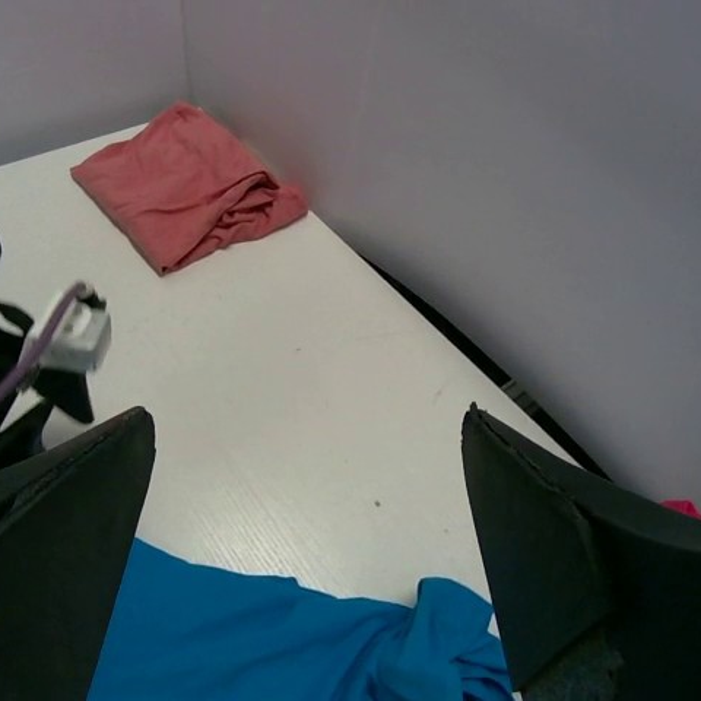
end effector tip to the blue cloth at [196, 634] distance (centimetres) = 41.5
